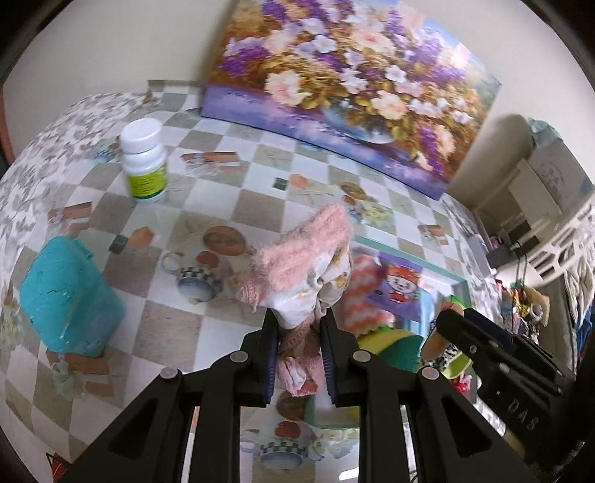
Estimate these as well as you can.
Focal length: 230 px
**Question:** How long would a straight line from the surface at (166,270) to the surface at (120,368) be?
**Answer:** Approximately 11.8 cm

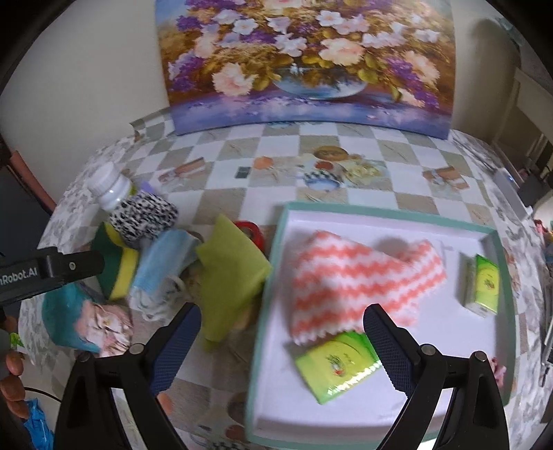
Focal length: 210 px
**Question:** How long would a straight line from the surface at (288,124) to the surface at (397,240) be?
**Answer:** Approximately 28.1 cm

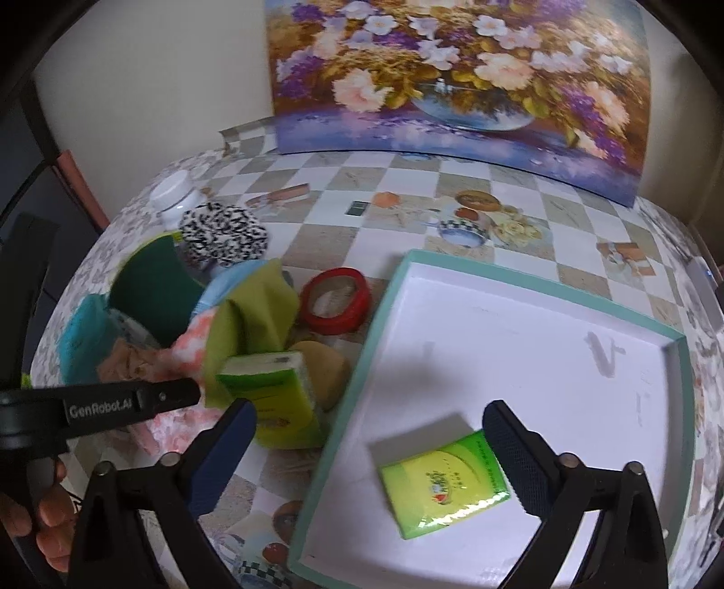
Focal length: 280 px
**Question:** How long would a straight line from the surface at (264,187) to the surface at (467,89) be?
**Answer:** Approximately 31.1 cm

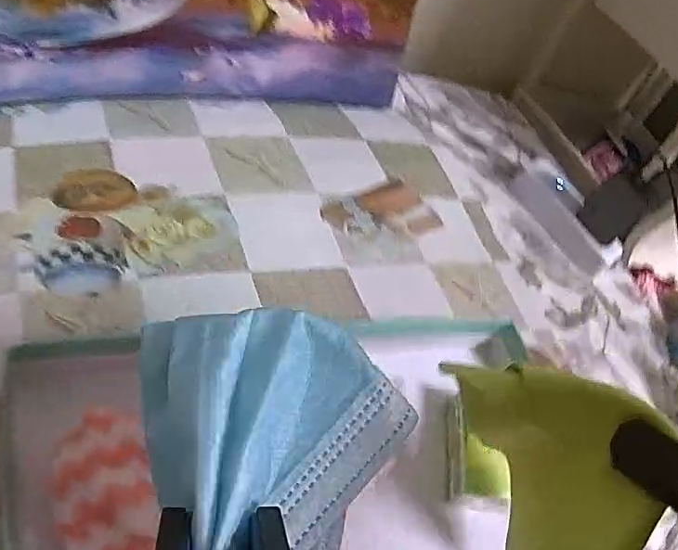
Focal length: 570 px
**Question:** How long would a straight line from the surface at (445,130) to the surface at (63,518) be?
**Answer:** Approximately 46.7 cm

